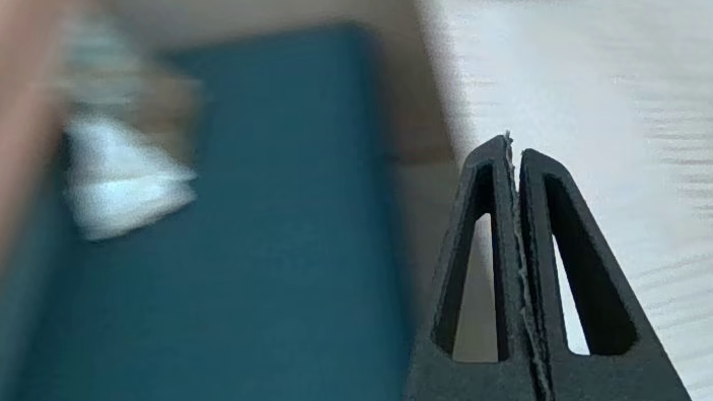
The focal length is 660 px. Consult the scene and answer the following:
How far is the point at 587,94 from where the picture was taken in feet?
2.268

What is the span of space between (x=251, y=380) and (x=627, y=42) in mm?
629

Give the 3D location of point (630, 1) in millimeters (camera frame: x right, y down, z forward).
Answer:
(356, -259, 813)

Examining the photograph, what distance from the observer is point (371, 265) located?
0.966m

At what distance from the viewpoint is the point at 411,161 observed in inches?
72.27

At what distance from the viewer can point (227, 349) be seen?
913 millimetres

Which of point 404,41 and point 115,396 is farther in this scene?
point 404,41

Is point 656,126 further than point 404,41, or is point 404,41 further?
point 404,41

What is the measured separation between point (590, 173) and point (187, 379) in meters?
0.582

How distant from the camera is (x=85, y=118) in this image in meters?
1.087

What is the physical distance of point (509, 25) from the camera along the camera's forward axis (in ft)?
2.654

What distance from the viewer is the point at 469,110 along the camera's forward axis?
0.698 meters

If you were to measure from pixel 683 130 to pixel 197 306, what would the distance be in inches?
26.87

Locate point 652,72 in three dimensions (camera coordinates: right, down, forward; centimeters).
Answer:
(33.4, -14.5, 70.3)

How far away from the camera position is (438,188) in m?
1.768

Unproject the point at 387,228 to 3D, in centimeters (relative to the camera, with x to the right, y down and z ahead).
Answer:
(5.2, 4.2, 101.3)

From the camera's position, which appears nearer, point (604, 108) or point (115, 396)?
point (604, 108)

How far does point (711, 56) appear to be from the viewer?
70.8 cm

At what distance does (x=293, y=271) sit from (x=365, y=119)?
1.146ft

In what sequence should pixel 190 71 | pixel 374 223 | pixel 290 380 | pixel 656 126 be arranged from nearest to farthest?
pixel 656 126, pixel 290 380, pixel 374 223, pixel 190 71

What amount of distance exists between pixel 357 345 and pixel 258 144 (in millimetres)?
465

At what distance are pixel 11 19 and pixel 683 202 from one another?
36.22 inches

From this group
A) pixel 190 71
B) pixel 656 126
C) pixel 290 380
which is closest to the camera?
pixel 656 126
